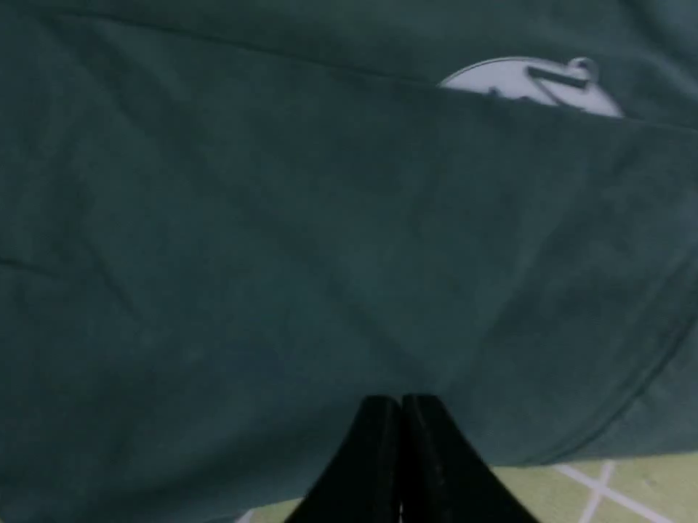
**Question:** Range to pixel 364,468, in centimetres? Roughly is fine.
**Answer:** 9 centimetres

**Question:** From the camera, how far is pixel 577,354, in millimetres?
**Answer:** 209 millimetres

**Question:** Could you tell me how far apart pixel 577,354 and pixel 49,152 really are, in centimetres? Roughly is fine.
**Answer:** 20 centimetres

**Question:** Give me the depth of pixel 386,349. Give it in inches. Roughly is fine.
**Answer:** 9 inches

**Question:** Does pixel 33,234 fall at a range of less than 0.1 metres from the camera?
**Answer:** no

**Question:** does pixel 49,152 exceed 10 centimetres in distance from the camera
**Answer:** yes

